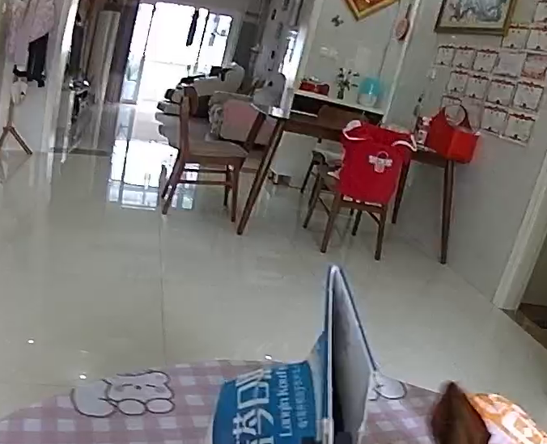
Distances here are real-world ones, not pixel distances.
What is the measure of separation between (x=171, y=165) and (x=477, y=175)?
2.403 m

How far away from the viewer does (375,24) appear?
4.315 metres

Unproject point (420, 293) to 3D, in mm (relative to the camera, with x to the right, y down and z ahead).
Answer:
(797, 375, 2609)

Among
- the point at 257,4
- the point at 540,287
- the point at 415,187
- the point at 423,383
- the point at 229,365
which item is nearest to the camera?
the point at 229,365

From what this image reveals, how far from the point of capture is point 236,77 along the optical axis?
16.609 feet

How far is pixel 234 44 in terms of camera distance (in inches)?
205.89

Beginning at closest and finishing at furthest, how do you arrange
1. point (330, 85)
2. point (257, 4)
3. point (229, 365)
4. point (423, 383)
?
point (229, 365) < point (423, 383) < point (330, 85) < point (257, 4)

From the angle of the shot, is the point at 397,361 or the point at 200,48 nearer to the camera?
the point at 397,361

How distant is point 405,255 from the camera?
3.207 meters

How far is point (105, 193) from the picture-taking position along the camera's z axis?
3.186 m

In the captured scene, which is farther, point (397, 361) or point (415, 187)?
point (415, 187)

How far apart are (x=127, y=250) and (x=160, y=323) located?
27.49 inches

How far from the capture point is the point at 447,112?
135.41 inches

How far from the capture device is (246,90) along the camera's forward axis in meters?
5.060

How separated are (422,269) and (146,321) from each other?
1858 mm

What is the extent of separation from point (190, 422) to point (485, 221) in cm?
291.1

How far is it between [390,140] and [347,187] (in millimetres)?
362

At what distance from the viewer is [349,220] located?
11.486 ft

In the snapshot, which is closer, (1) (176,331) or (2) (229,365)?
(2) (229,365)

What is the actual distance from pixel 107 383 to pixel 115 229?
2.365m

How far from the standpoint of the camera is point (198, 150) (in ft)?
9.847

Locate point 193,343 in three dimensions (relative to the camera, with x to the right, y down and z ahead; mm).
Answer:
(-285, 420, 1706)

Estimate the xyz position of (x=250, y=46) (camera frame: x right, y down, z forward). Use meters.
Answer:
(-0.280, -1.950, 5.270)
